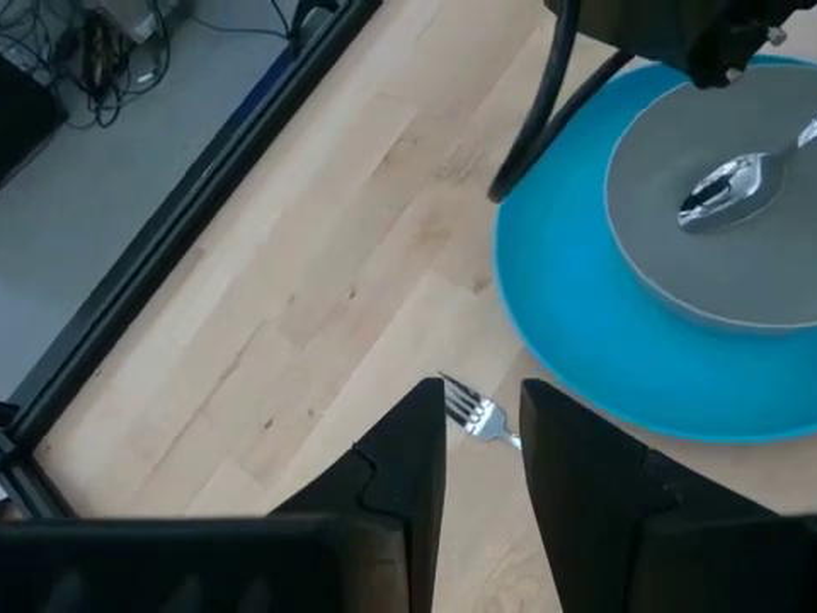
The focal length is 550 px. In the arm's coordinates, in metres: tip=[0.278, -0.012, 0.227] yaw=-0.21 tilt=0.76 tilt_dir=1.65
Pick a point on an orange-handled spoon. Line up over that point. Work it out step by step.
Orange-handled spoon: pixel (724, 188)
Spot straight below the gripper: (559, 484)
Error right in the image: about 0.114 m
Error up in the image: about 0.166 m
Image right, in the arm's axes = (cos(yaw), sin(yaw)) = (cos(-0.21), sin(-0.21)) = (0.978, -0.208)
Image up, in the arm's axes = (-sin(yaw), cos(yaw)) = (0.208, 0.978)
Move = error right * image right + error up * image up = 0.114 * (0.978, -0.208) + 0.166 * (0.208, 0.978) = (0.146, 0.139) m
Goal = tip + move = (0.278, -0.012) + (0.146, 0.139) = (0.424, 0.127) m
Length of the move = sqrt(0.146^2 + 0.139^2) = 0.202 m
Lined up before moving (within 0.02 m)? 0.202 >= 0.02, so no
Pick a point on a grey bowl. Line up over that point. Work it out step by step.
Grey bowl: pixel (807, 256)
Spot straight below the gripper: (559, 484)
Error right in the image: about 0.151 m
Error up in the image: about 0.120 m
Image right, in the arm's axes = (cos(yaw), sin(yaw)) = (cos(-0.21), sin(-0.21)) = (0.978, -0.208)
Image up, in the arm's axes = (-sin(yaw), cos(yaw)) = (0.208, 0.978)
Move = error right * image right + error up * image up = 0.151 * (0.978, -0.208) + 0.120 * (0.208, 0.978) = (0.173, 0.086) m
Goal = tip + move = (0.278, -0.012) + (0.173, 0.086) = (0.451, 0.074) m
Length of the move = sqrt(0.173^2 + 0.086^2) = 0.193 m
Lined up before moving (within 0.02 m)? 0.193 >= 0.02, so no
